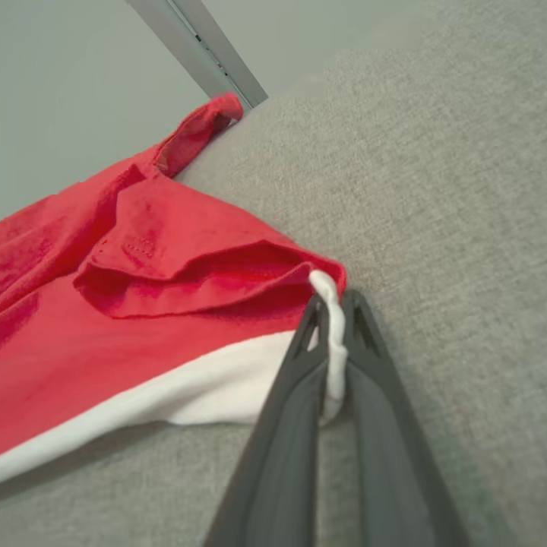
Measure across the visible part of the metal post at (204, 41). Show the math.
Actual size ~ 7.0 cm
Edge pixels: (180, 63), (220, 28)
Size in pixels = sqrt((220 - 180)**2 + (63 - 28)**2) = 53 px
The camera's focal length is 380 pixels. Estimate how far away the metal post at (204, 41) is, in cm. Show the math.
Depth = focal length * actual size / size in pixels = 380 * 7.0 / 53 = 50.2 cm
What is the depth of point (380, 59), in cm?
18.6
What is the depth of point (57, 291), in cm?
17.4
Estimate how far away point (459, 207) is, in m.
0.110
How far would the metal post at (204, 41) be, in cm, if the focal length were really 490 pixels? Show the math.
Depth = focal length * actual size / size in pixels = 490 * 7.0 / 53 = 64.7 cm
